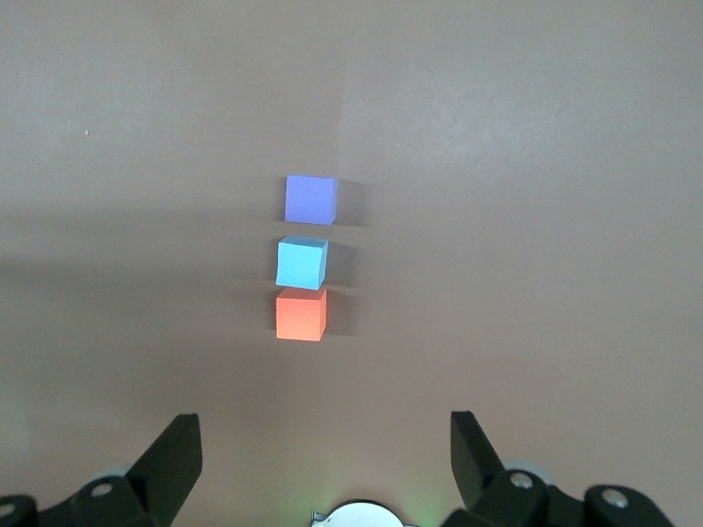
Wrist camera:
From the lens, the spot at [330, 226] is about 61.7cm away.
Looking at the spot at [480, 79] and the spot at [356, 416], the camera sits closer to the spot at [480, 79].
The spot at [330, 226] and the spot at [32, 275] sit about 49.0cm from each other.
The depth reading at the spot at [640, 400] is 63.5cm.
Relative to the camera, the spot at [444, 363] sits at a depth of 65.0cm.
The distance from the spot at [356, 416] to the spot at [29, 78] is 69.9cm.
